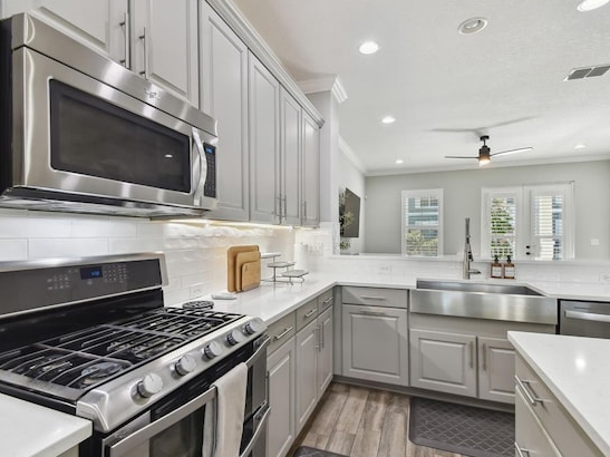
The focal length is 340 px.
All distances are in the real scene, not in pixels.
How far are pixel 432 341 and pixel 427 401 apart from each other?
1.57ft

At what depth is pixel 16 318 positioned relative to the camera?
1017 mm

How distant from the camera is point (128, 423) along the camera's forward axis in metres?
0.78

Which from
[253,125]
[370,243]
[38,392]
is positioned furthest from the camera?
[370,243]

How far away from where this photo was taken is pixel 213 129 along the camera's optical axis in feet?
5.05

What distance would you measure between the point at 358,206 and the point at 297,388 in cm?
438

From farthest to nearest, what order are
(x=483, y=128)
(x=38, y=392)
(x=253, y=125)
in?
(x=483, y=128)
(x=253, y=125)
(x=38, y=392)

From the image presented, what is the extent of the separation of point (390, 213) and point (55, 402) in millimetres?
7424

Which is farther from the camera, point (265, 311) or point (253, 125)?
point (253, 125)

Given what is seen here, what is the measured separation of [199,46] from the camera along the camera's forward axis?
1577 millimetres

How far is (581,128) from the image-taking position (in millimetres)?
4750

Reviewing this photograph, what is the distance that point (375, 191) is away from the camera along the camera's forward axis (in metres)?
7.81

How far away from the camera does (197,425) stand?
1.05m

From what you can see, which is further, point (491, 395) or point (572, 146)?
point (572, 146)

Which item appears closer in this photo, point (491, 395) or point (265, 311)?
point (265, 311)

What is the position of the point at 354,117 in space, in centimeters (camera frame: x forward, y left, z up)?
(428, -61, 140)

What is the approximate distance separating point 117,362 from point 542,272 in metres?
3.20

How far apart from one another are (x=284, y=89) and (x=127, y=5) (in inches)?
57.7

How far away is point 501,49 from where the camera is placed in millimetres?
2714

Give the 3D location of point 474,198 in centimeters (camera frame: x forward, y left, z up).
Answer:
(709, -350, 61)

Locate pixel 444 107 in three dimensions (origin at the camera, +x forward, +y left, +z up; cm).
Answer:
(395, -160, 139)

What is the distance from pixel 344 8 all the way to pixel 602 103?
11.3ft

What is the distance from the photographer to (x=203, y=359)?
1.06 m
